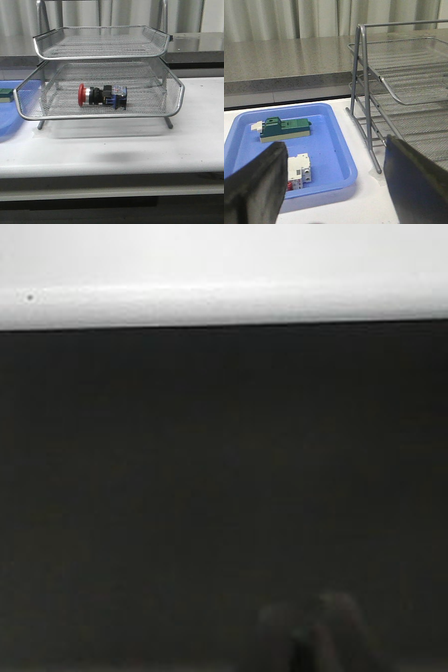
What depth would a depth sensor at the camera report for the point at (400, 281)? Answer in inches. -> 14.6in
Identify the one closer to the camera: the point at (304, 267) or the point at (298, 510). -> The point at (304, 267)
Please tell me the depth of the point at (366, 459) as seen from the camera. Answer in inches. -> 43.1in
